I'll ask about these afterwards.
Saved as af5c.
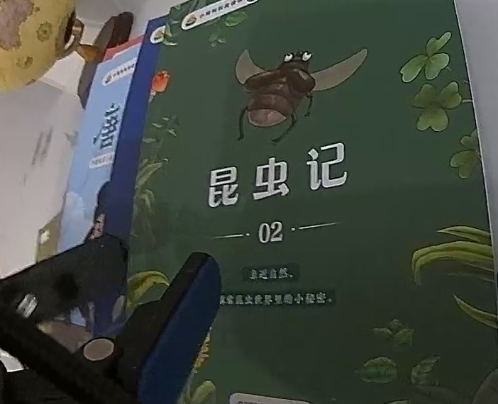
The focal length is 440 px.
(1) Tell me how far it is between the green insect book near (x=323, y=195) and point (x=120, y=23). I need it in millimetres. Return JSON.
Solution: {"estimate_mm": 455}
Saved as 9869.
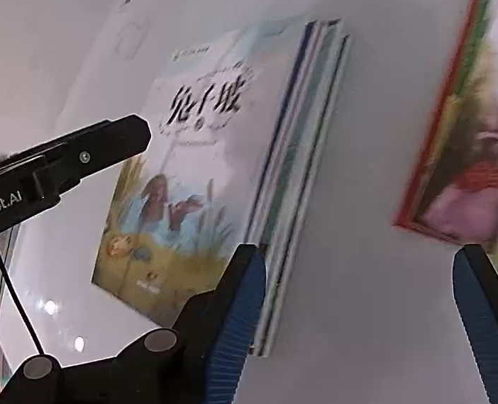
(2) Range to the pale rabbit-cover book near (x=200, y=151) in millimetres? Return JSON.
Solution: {"estimate_mm": 302}
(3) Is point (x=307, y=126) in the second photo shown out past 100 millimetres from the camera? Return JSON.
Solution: {"estimate": true}
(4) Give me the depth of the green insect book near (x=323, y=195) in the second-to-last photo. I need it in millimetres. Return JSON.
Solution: {"estimate_mm": 153}
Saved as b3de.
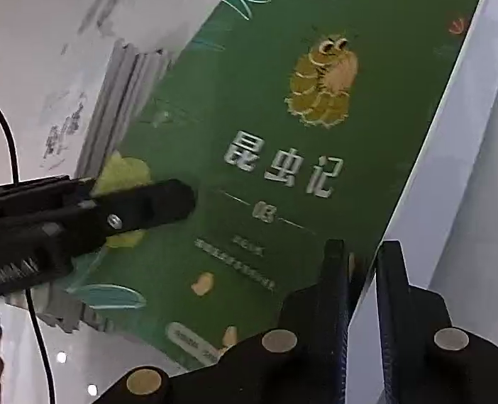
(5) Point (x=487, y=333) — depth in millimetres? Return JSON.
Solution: {"estimate_mm": 126}
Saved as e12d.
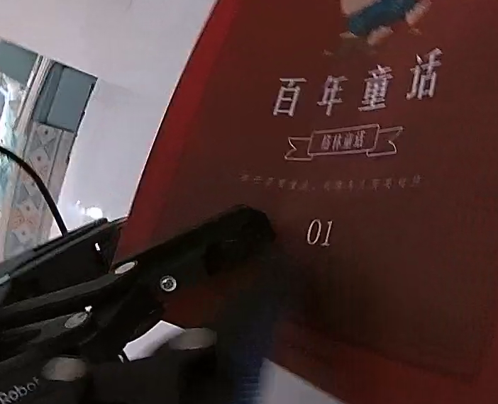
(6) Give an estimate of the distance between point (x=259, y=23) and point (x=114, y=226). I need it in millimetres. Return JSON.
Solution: {"estimate_mm": 109}
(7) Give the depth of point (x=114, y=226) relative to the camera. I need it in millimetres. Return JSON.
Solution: {"estimate_mm": 190}
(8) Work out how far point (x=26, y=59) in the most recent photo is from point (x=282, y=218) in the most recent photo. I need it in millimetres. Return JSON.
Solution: {"estimate_mm": 1618}
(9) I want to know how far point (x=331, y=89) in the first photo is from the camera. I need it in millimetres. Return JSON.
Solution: {"estimate_mm": 162}
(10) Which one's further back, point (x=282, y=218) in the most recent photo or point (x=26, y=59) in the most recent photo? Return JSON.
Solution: {"estimate": "point (x=26, y=59) in the most recent photo"}
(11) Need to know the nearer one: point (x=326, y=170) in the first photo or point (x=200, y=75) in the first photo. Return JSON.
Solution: {"estimate": "point (x=326, y=170) in the first photo"}
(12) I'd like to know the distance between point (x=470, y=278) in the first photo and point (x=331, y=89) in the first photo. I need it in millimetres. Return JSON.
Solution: {"estimate_mm": 89}
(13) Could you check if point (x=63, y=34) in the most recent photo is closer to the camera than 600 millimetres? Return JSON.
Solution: {"estimate": false}
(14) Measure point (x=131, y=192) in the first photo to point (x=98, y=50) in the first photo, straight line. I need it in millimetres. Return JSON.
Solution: {"estimate_mm": 373}
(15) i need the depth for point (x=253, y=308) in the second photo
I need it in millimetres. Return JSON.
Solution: {"estimate_mm": 109}
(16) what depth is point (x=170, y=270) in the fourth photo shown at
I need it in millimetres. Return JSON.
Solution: {"estimate_mm": 130}
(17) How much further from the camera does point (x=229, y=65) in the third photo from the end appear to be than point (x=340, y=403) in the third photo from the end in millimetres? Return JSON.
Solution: {"estimate_mm": 100}
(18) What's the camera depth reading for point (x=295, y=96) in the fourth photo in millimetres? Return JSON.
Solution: {"estimate_mm": 154}
